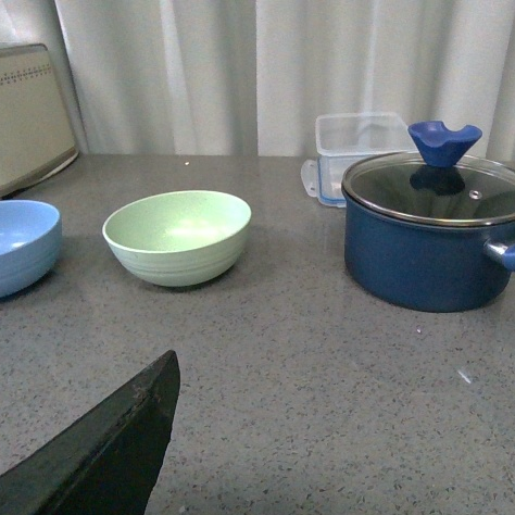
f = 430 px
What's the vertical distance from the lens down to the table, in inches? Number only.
9.0
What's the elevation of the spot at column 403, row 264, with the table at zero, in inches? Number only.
1.8
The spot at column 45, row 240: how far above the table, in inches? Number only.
1.9
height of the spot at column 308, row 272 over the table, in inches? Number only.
0.0
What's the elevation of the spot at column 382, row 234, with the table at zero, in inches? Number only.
2.6
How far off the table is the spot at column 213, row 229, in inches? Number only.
0.8
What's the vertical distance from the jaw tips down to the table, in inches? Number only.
6.2
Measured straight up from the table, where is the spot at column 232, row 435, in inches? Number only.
0.0
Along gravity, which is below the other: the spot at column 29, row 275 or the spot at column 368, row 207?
spot at column 29, row 275
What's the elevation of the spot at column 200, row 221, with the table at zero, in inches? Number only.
1.1
